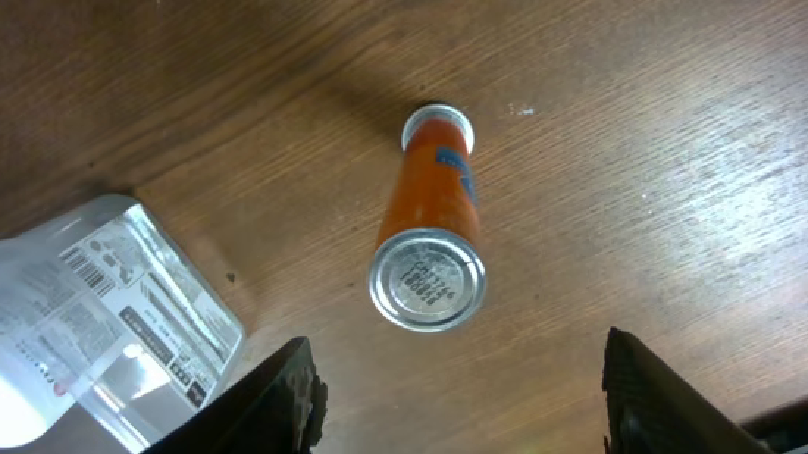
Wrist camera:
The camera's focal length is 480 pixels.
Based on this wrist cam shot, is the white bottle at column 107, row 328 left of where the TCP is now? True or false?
True

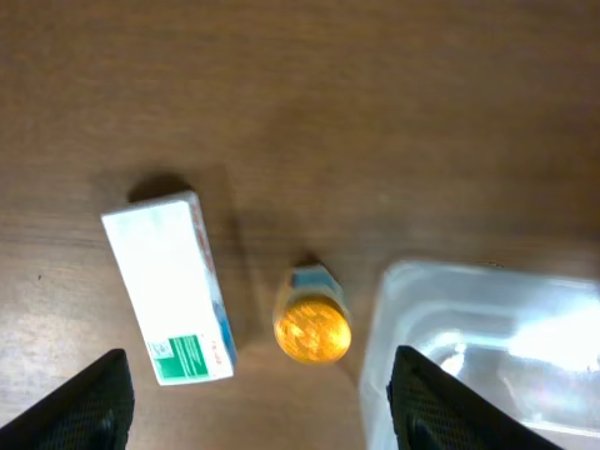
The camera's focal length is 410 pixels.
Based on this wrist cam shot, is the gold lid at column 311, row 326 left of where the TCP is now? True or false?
False

